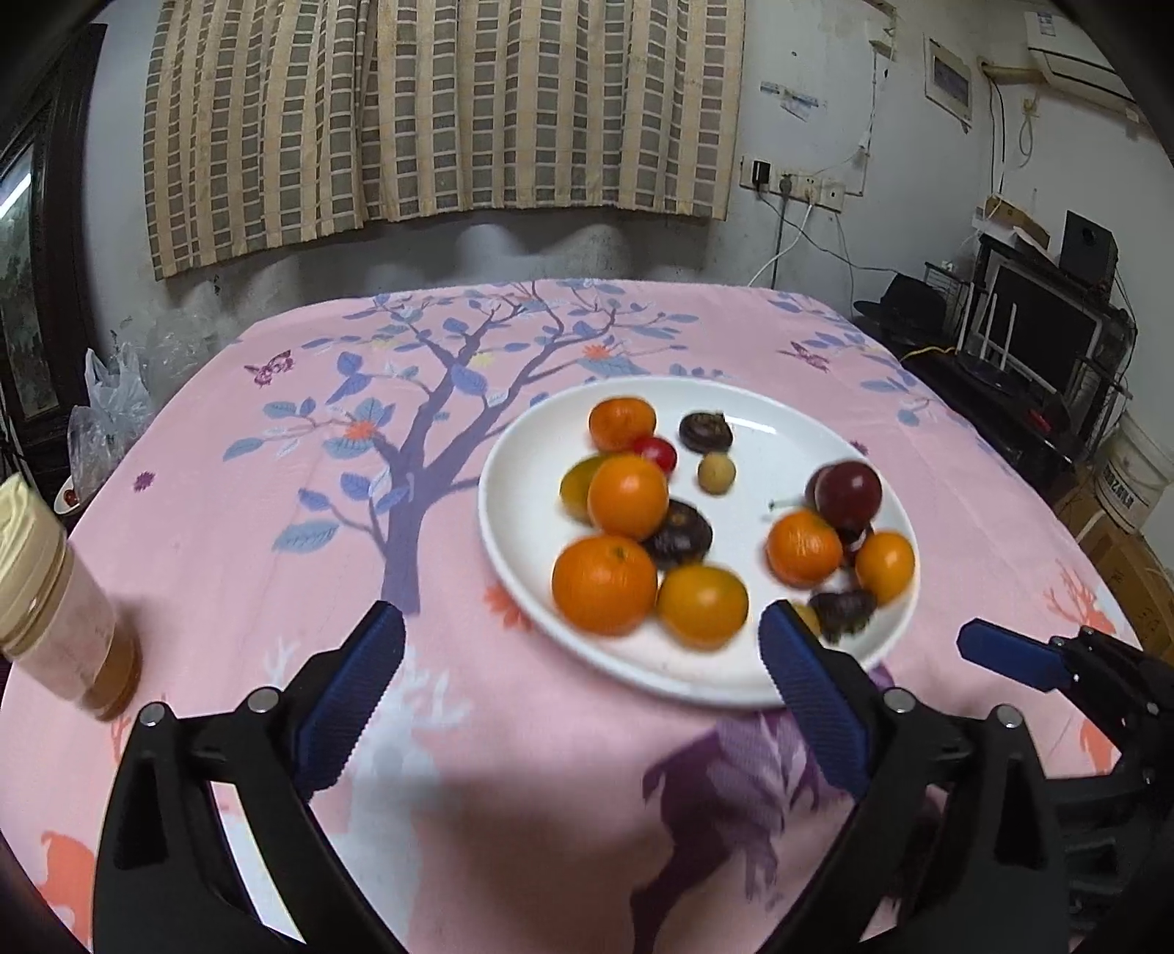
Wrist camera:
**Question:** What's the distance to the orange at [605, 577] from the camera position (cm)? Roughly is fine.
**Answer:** 18 centimetres or so.

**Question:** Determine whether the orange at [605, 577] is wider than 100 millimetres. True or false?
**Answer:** false

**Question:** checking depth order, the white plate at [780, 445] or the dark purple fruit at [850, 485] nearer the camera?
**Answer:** It looks like the dark purple fruit is nearer.

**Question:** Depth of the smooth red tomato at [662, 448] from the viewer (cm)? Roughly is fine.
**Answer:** It's roughly 27 centimetres from the lens.

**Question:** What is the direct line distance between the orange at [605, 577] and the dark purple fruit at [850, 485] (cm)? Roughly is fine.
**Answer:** Roughly 13 centimetres in a straight line.

